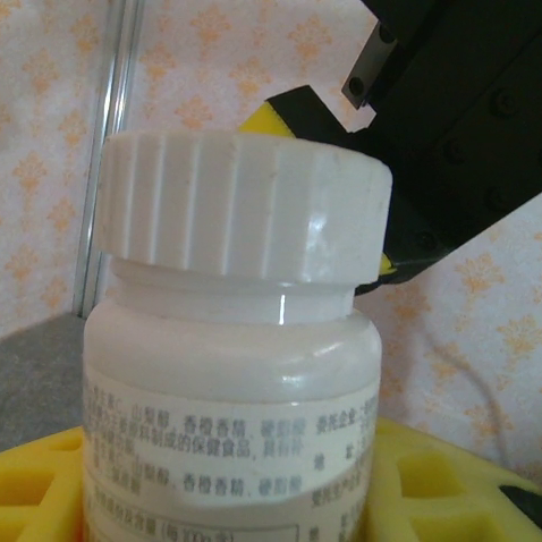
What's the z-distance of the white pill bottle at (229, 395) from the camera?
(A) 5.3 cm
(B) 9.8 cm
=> (A)
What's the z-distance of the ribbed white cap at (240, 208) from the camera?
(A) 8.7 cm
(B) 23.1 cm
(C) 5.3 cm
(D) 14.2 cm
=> (C)
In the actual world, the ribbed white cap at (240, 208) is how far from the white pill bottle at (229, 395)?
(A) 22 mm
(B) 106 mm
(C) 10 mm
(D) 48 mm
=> (A)
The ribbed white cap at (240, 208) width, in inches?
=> 0.7 in
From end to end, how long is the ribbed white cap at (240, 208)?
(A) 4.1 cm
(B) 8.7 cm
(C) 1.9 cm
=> (A)
